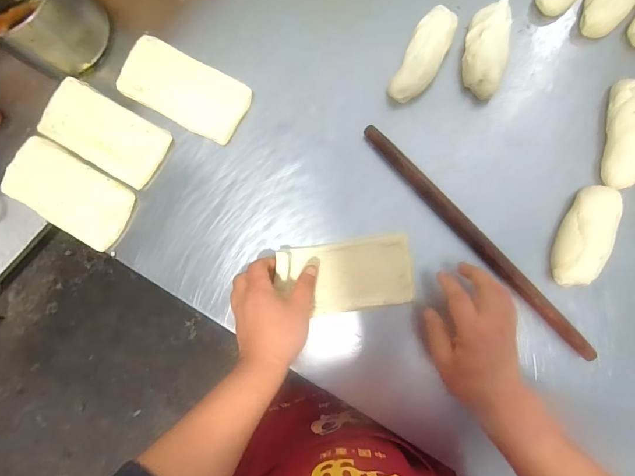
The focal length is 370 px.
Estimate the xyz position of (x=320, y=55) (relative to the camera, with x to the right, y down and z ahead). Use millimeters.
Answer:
(5, -253, 500)

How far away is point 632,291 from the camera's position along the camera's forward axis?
0.430 meters

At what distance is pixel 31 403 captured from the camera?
1.406 meters

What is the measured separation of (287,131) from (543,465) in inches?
18.00

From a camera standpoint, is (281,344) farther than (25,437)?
No

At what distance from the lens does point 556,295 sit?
0.453 metres

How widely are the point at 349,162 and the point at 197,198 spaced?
0.217 metres

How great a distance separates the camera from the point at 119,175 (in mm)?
527

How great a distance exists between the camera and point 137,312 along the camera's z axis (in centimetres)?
135.1

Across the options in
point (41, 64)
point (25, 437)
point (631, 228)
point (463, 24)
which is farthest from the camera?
point (25, 437)

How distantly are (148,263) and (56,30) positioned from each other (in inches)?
12.60

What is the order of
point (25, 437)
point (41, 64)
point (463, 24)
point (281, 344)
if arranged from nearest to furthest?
point (281, 344) → point (463, 24) → point (41, 64) → point (25, 437)

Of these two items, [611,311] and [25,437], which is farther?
[25,437]

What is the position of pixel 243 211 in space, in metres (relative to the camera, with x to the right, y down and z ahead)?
(-0.100, -0.037, 0.508)

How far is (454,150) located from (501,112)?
0.259ft

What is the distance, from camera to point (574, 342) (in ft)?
1.398

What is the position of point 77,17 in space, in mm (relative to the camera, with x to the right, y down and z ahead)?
(-317, -292, 503)

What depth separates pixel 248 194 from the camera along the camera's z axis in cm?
50.8

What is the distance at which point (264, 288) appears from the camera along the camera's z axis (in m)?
0.416

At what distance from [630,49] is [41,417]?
6.261ft

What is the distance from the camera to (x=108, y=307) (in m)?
1.373

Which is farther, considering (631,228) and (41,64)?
(41,64)

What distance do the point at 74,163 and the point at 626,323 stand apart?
2.489 ft
